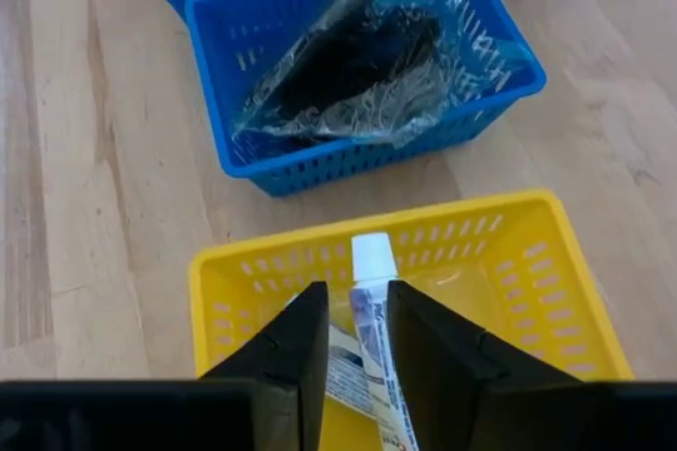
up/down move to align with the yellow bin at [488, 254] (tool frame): 28 millimetres down
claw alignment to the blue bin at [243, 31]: 53 millimetres left, 79 millimetres up
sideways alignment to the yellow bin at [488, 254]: 75 millimetres right
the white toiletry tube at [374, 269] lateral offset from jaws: 11 millimetres right
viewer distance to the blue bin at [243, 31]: 231 millimetres
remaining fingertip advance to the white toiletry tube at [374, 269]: 41 millimetres
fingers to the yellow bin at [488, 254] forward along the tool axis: 89 millimetres
